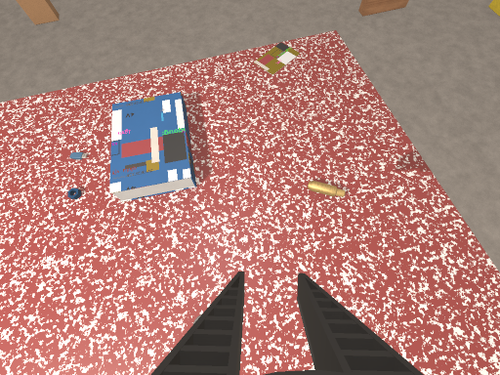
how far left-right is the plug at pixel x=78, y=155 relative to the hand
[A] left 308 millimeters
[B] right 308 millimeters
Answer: A
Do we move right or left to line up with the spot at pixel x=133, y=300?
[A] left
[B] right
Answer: A
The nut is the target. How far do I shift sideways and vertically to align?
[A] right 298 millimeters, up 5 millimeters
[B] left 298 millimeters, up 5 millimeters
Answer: B
